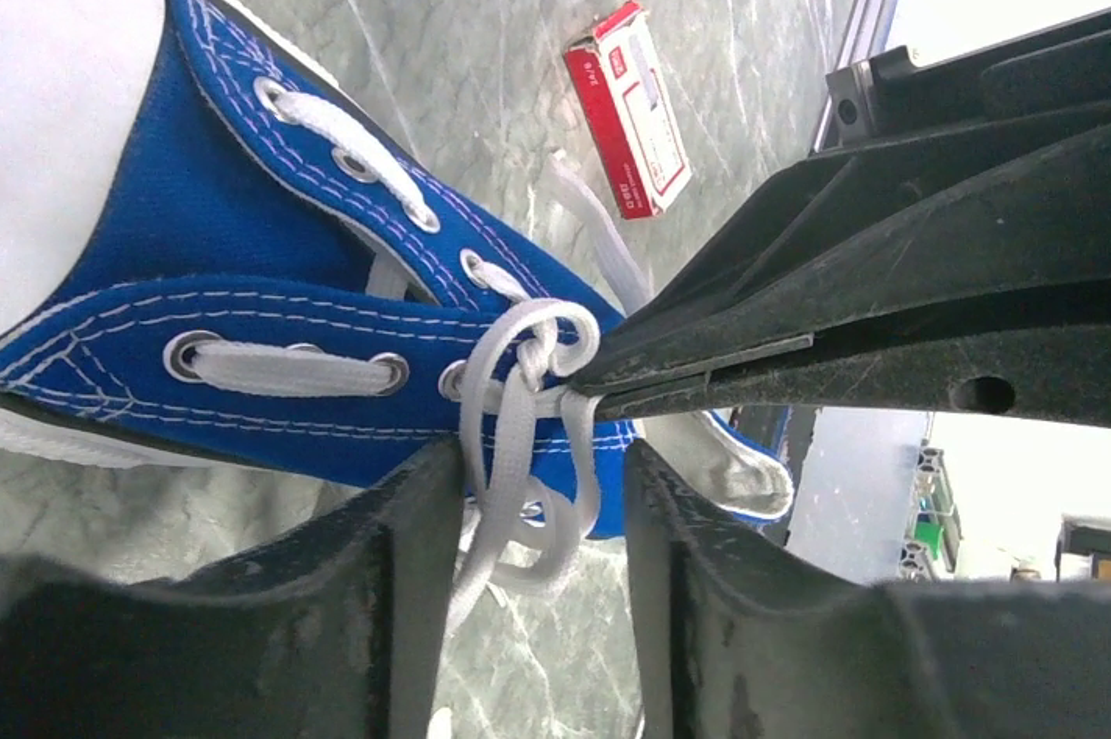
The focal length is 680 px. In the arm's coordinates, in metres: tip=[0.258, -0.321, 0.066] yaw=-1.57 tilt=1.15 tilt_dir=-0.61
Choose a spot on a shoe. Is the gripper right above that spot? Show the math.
Shoe: pixel (219, 293)
Spot straight below the gripper: (530, 446)
Gap right in the picture ≈ -0.064 m
Gap up in the picture ≈ 0.031 m
Picture right, in the arm's axes = (cos(yaw), sin(yaw)) = (cos(-1.57), sin(-1.57)) = (0.001, -1.000)
Picture up, in the arm's axes = (-sin(yaw), cos(yaw)) = (1.000, 0.001)
Move = gap right · picture right + gap up · picture up = -0.064 · (0.001, -1.000) + 0.031 · (1.000, 0.001) = (0.031, 0.064) m
Target = tip + move = (0.258, -0.321) + (0.031, 0.064) = (0.289, -0.257) m
Length of the move = √(0.031² + 0.064²) = 0.071 m
Lined up (within 0.02 m)? 0.071 ≥ 0.02, so no
